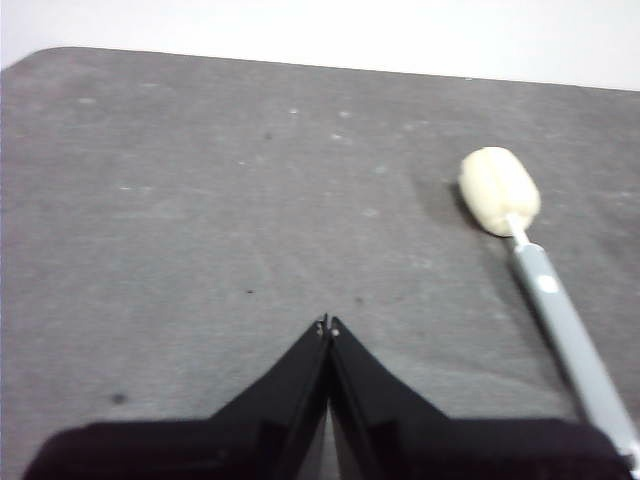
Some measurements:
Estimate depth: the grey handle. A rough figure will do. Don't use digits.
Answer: ten inches
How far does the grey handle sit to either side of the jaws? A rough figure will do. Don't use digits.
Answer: six inches right
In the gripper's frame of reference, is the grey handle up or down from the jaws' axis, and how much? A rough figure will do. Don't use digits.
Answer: three inches down
